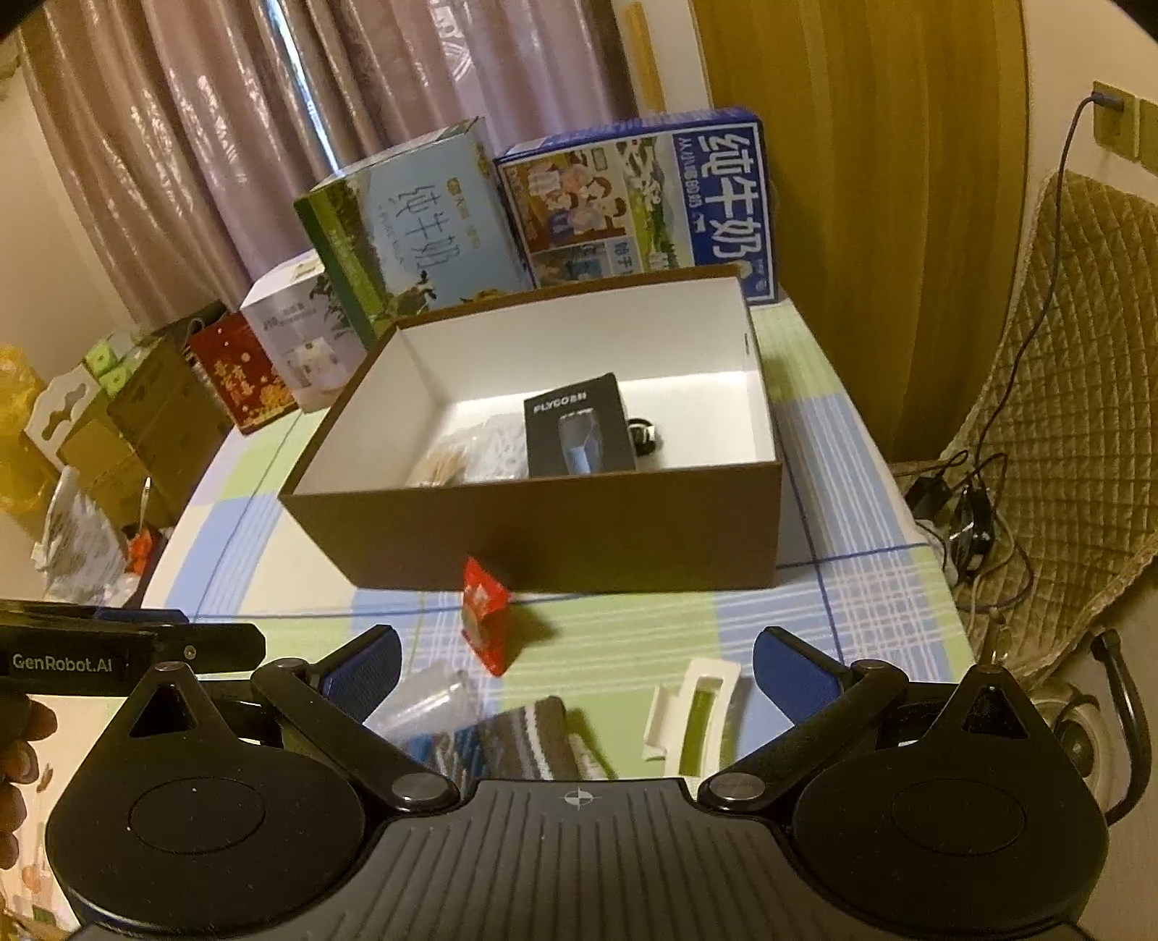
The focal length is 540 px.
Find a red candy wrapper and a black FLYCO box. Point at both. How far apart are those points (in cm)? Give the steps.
Red candy wrapper: at (485, 616), depth ≈ 33.6 cm
Black FLYCO box: at (580, 435), depth ≈ 40.4 cm
Difference across the image ≈ 13.6 cm
Depth difference = 40.4 - 33.6 = 6.8 cm
Distance = √(difference across the image² + depth difference²) = √(13.6² + 6.8²) = 15.2 cm
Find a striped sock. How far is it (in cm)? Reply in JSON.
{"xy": [507, 739], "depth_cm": 29.5}
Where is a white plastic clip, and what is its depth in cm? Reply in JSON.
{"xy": [694, 714], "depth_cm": 28.5}
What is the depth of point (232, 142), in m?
1.042
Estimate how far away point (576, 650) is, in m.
0.357
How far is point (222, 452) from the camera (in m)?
0.661
